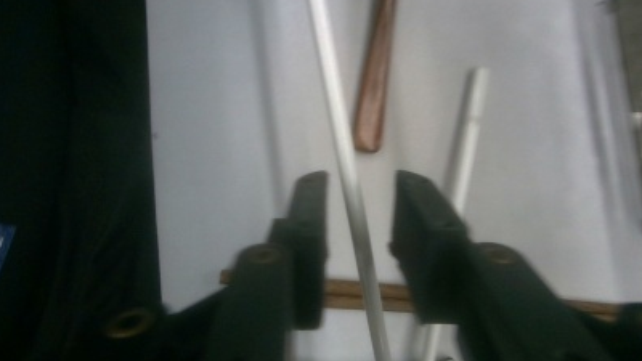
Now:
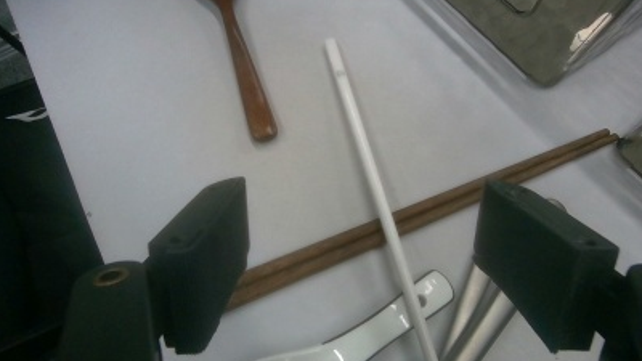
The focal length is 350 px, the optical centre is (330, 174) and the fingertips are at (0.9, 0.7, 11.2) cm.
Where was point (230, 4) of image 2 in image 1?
out of view
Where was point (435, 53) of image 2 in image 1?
[575, 143]
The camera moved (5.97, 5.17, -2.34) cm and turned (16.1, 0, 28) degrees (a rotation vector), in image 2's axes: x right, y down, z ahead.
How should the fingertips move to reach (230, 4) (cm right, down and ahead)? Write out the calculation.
Same point in image 1: out of view, so can't triangulate
Depth by eye: about 23.9 cm
Right of the camera: about -6.9 cm
Down from the camera: about -11.8 cm
From the fingertips = (right, down, depth) - fingertips = (-6.9, -11.8, 23.9) - (0.9, 0.7, 11.2) = (-7.8, -12.5, 12.7) cm
If I closed now, would that point be between the fingertips? no
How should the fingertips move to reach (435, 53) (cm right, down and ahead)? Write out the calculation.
Same point in image 1: (575, 143)
Lens distortion: small
Corrected for the turn = (575, 143) rotated by (-16.1, 0, -28) degrees = (549, 129)
Parallax in x = 549 - 435 = 114 px
Pixels from centre = 549 - 330 = 219 px
Depth = (focal length * move right - pixels from centre * move ahead) / parallax = (350 * 5.97 - 219 * (-2.34)) / 114 = (2089.5 - (-512.46)) / 114 = 2601.96 / 114 = 22.8 cm
Right of the camera = (x - centre x) * depth / focal length = (435 - 330) * 22.8 / 350 = 6.8 cm
Down from the camera = (y - centre y) * depth / focal length = (53 - 174) * 22.8 / 350 = -7.9 cm
From the fingertips = (right, down, depth) - fingertips = (6.8, -7.9, 22.8) - (0.9, 0.7, 11.2) = (5.9, -8.6, 11.6) cm
If I closed now, would that point be between the fingertips? no
